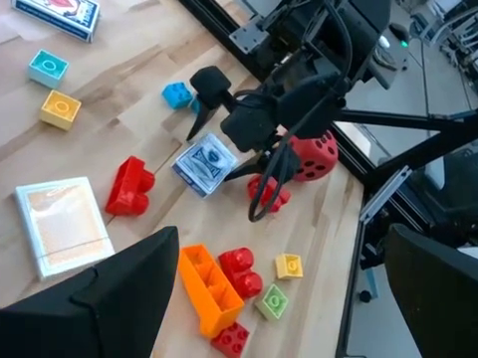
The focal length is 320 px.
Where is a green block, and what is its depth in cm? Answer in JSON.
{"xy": [271, 302], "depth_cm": 41.2}
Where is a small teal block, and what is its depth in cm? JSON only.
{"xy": [47, 66], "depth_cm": 37.5}
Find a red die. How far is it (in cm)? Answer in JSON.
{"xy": [318, 152], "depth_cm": 53.7}
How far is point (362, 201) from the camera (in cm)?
71.1
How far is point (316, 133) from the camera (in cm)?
35.3
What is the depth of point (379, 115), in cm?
63.7
